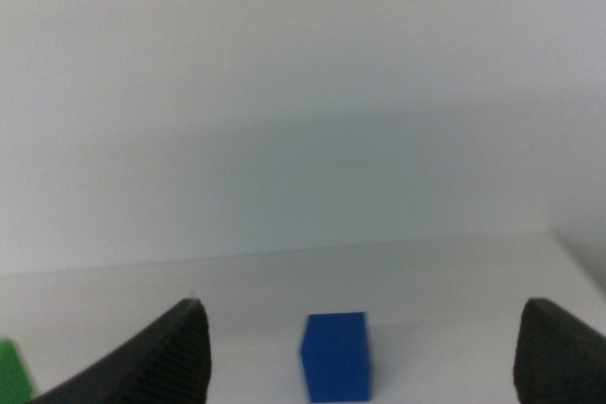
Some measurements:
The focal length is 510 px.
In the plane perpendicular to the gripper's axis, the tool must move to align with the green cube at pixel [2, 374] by 22.9 centimeters to the left and 15.2 centimeters down.
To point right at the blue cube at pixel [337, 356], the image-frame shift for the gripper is down.
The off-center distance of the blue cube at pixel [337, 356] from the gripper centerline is 0.5 centimeters to the left.
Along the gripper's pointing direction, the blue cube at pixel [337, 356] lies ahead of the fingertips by 22.0 centimeters.
